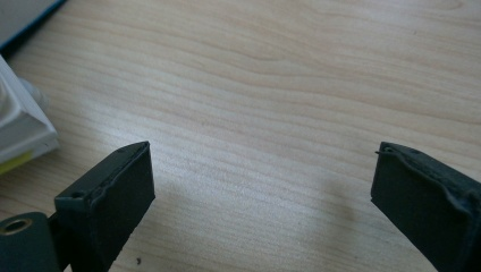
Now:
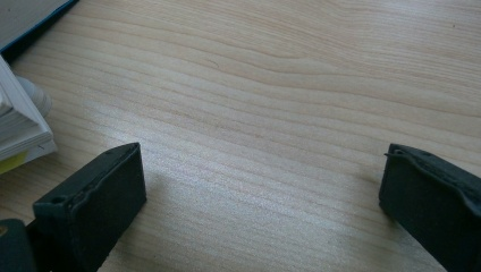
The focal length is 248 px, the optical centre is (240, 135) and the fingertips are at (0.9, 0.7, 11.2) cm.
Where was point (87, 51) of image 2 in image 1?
[79, 51]
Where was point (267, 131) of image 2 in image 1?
[248, 127]
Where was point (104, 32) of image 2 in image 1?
[95, 32]
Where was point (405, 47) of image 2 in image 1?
[372, 51]
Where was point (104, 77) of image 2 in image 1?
[97, 77]
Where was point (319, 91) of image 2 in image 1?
[295, 91]
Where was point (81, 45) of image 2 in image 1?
[72, 45]
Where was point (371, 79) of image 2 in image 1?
[341, 81]
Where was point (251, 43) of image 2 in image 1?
[234, 45]
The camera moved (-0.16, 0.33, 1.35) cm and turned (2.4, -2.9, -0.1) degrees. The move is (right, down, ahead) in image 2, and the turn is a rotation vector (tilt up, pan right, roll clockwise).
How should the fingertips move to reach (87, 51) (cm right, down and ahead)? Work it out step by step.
Match in image 1: (79, 51)
Lens distortion: small
Corrected for the turn = (79, 51) rotated by (-2.4, 2.9, 0.1) degrees = (98, 65)
Parallax in y = 65 - 51 = 14 px
Pixels from centre = 65 - 135 = -70 px
Depth = (focal length * move down - pixels from centre * move ahead) / parallax = (248 * 0.33 - (-70) * 1.35) / 14 = (81.84 - (-94.5)) / 14 = 176.34 / 14 = 12.6 cm
Right of the camera = (x - centre x) * depth / focal length = (87 - 240) * 12.6 / 248 = -7.8 cm
Down from the camera = (y - centre y) * depth / focal length = (51 - 135) * 12.6 / 248 = -4.3 cm
From the fingertips = (right, down, depth) - fingertips = (-7.8, -4.3, 12.6) - (0.9, 0.7, 11.2) = (-8.7, -5.0, 1.4) cm
Between the fingers? no
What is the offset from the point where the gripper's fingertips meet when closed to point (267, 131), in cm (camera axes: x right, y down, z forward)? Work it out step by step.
Match in image 1: (248, 127)
Lens distortion: small
Corrected for the turn = (248, 127) rotated by (-2.4, 2.9, 0.1) degrees = (261, 137)
Parallax in x = 261 - 267 = -6 px, too small to triangulate
Depth by eye ~ 10.9 cm
Right of the camera = (x - centre x) * depth / focal length = (267 - 240) * 10.9 / 248 = 1.2 cm
Down from the camera = (y - centre y) * depth / focal length = (131 - 135) * 10.9 / 248 = -0.2 cm
From the fingertips = (right, down, depth) - fingertips = (1.2, -0.2, 10.9) - (0.9, 0.7, 11.2) = (0.3, -0.9, -0.3) cm
Between the fingers? yes
